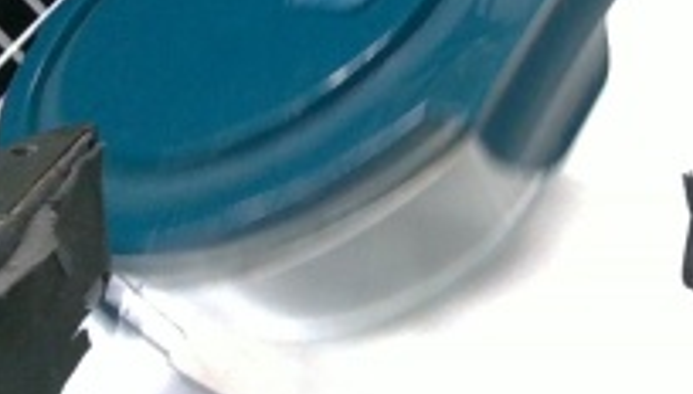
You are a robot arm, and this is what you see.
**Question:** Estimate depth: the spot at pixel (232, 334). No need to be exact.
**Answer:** 45 cm

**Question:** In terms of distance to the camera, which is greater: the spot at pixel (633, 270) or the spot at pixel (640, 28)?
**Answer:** the spot at pixel (640, 28)

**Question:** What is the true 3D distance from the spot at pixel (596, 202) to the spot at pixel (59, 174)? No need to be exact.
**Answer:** 35 cm

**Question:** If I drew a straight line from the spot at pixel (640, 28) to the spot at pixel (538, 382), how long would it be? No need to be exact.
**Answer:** 23 cm

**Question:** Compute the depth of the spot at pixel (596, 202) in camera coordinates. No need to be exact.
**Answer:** 40 cm

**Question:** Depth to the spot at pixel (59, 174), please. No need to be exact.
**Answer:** 9 cm

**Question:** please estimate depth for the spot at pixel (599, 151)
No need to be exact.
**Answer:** 42 cm

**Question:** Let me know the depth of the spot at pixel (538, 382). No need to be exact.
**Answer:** 36 cm

